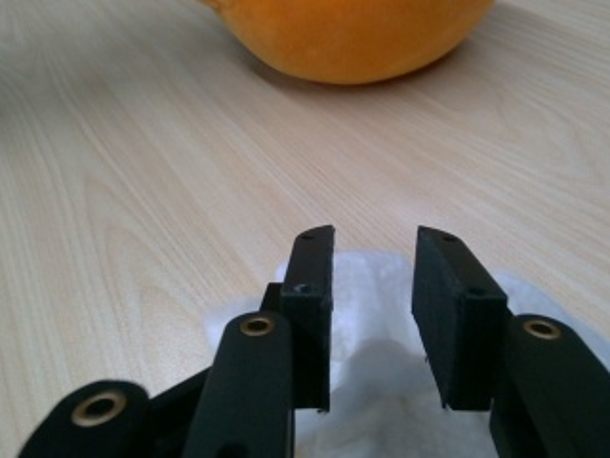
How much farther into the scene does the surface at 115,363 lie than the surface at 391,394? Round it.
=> Around 3 centimetres
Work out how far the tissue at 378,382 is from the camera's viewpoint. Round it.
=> Around 13 centimetres
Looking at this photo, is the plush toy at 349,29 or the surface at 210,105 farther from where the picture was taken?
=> The surface at 210,105
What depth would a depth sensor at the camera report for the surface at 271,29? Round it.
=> Around 18 centimetres
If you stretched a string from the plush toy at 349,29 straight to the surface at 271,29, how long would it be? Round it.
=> Around 3 centimetres
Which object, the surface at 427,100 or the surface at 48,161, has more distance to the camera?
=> The surface at 48,161
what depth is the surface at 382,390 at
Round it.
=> Around 12 centimetres
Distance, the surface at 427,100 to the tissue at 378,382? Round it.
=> Around 14 centimetres
